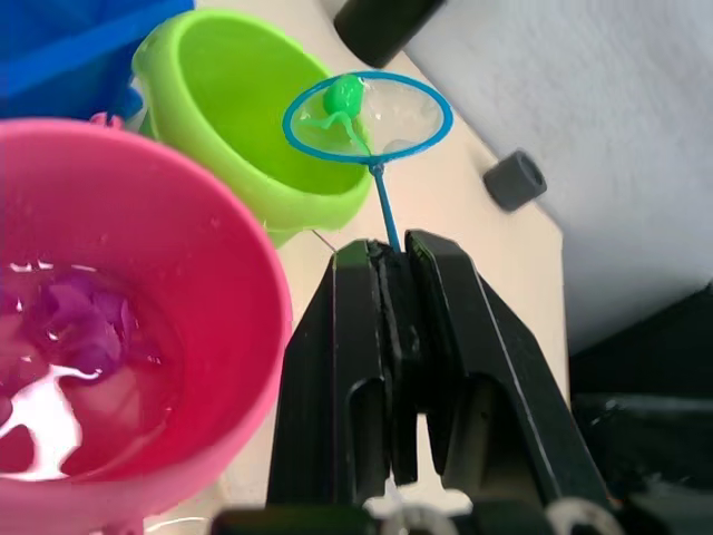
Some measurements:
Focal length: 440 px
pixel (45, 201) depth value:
153 mm
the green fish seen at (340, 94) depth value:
189 mm
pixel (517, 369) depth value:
59 mm
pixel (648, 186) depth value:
608 mm
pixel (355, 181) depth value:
217 mm
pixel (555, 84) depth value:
568 mm
